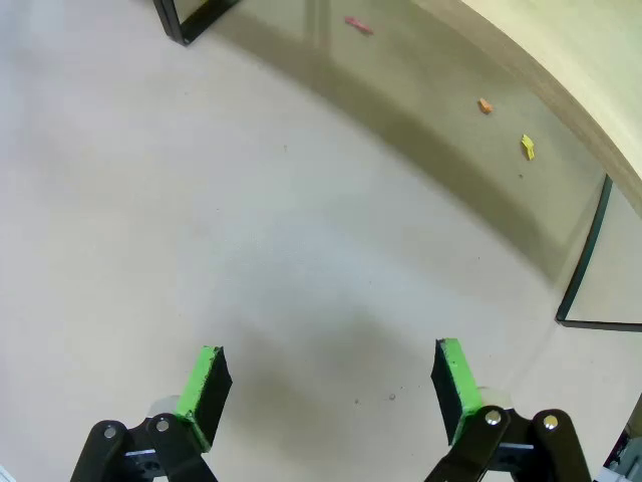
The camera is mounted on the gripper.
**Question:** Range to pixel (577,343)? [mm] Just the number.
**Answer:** 269

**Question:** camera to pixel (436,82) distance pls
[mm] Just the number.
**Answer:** 276

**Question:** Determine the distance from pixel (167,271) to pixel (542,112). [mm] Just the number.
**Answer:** 356

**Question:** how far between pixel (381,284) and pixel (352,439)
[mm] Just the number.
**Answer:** 116

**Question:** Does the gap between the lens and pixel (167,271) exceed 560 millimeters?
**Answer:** No

